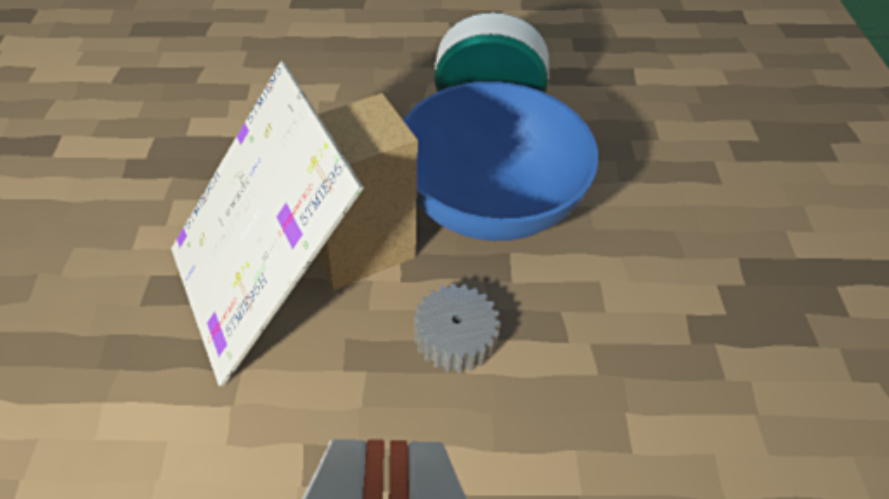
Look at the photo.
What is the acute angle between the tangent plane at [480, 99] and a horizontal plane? 76°
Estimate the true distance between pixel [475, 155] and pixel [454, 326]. 157 mm
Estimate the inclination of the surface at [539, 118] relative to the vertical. 20°
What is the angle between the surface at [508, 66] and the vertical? 0°
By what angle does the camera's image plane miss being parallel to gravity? 52°
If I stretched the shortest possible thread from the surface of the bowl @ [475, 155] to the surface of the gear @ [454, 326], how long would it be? 32 mm
